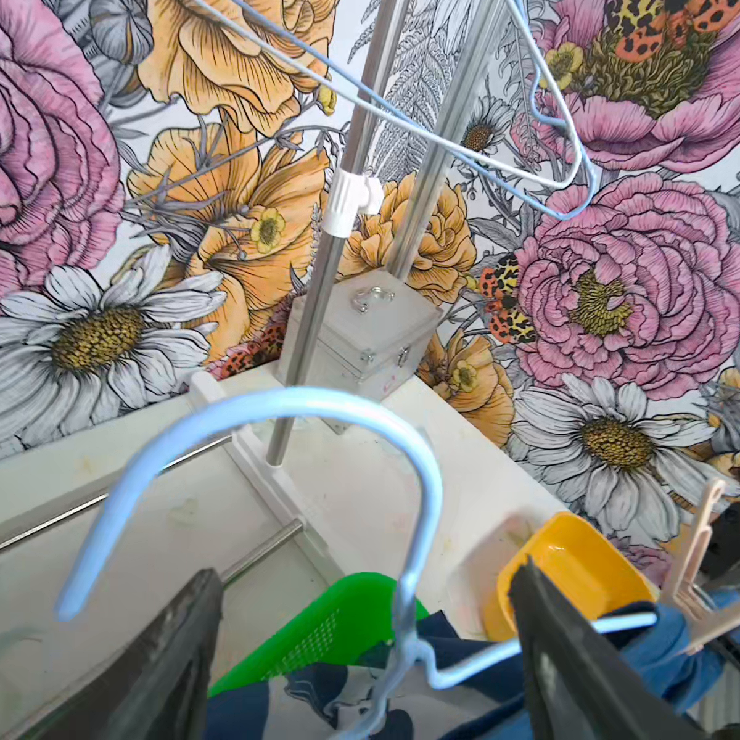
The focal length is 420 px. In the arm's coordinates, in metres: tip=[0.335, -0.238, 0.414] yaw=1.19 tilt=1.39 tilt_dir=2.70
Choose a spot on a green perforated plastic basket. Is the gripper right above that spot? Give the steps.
Green perforated plastic basket: pixel (345, 623)
Spot straight below the gripper: below the picture
Offset right in the picture: about 0.094 m
Offset up in the picture: about 0.138 m
Picture right, in the arm's axes = (cos(yaw), sin(yaw)) = (cos(1.19), sin(1.19)) = (0.372, 0.928)
Picture up, in the arm's axes = (-sin(yaw), cos(yaw)) = (-0.928, 0.372)
Move = offset right * picture right + offset up * picture up = 0.094 * (0.372, 0.928) + 0.138 * (-0.928, 0.372) = (-0.093, 0.139) m
New position = tip + move = (0.335, -0.238) + (-0.093, 0.139) = (0.242, -0.099) m
Length of the move = sqrt((-0.093)^2 + 0.139^2) = 0.167 m
Lined up (within 0.02 m)? 0.167 >= 0.02, so no
